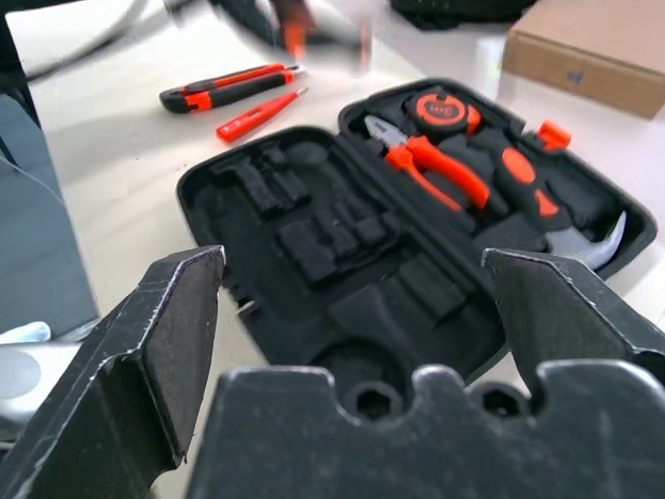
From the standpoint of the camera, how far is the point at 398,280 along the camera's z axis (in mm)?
280

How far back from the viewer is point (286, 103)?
437 mm

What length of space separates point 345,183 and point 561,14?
343 mm

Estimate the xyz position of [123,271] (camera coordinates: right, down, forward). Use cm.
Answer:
(-15.3, 1.6, 30.8)

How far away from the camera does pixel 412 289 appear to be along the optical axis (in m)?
0.28

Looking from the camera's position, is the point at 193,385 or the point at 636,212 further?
the point at 636,212

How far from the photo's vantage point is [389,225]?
0.989 ft

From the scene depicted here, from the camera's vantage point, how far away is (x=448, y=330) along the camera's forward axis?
0.27 m

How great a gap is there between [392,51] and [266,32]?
24.9cm

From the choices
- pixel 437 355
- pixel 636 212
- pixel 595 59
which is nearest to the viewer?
pixel 437 355

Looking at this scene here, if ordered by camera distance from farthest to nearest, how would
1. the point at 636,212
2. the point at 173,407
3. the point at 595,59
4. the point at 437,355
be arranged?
the point at 595,59
the point at 636,212
the point at 437,355
the point at 173,407

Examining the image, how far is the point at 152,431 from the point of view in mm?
64

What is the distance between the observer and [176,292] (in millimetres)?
70

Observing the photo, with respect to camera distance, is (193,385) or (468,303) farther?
(468,303)

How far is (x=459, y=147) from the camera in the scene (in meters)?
0.35

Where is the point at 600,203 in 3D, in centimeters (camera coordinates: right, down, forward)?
(19.8, -3.4, 31.4)

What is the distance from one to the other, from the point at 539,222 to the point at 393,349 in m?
0.14

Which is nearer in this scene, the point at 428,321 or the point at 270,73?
the point at 428,321

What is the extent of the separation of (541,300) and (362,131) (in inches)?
12.62

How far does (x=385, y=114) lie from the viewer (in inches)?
14.99

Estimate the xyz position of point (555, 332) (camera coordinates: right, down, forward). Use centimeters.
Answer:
(3.9, 1.4, 7.4)

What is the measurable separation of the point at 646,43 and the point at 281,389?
537 mm

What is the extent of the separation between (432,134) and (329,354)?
21.5cm
